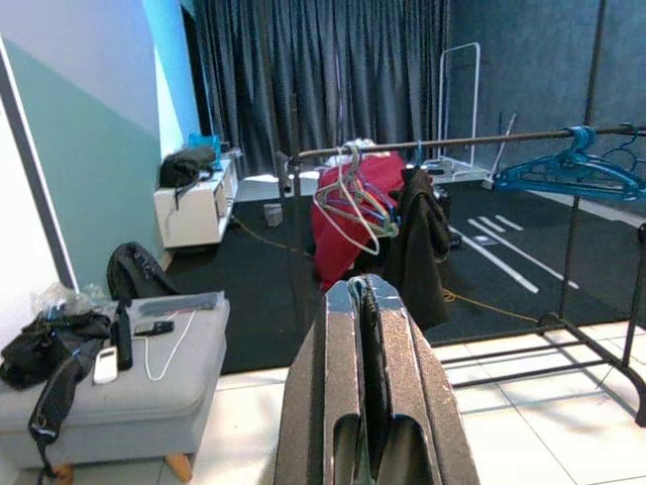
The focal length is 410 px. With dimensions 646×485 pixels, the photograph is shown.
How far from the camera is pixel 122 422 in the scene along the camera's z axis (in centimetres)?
91.2

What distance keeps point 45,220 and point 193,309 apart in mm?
501

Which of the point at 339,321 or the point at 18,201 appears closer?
the point at 339,321

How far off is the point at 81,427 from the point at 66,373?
135mm

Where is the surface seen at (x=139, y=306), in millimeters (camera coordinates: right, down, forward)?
(-554, 202, 1215)

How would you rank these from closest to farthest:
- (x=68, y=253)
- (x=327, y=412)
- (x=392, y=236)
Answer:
(x=327, y=412) → (x=392, y=236) → (x=68, y=253)

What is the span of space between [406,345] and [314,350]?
0.02 metres

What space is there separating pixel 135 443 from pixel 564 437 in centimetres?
109.8

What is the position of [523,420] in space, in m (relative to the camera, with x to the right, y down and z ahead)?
(0.565, 0.516, 1.144)

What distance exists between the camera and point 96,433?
921 mm

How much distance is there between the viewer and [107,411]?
881 mm

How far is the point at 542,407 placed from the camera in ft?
3.86

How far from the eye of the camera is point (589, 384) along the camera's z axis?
1235mm

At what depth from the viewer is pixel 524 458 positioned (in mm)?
1040

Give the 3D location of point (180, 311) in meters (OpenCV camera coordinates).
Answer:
(-0.426, 0.214, 1.195)

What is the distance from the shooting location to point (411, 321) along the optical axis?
0.08 metres

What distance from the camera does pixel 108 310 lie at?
3.640ft

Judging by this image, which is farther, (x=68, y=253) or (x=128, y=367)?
(x=68, y=253)

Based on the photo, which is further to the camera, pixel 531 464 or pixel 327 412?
pixel 531 464

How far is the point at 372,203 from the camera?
925 mm

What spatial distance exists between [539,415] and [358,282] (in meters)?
1.31

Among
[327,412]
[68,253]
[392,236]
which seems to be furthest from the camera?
[68,253]

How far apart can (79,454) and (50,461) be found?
0.06 meters
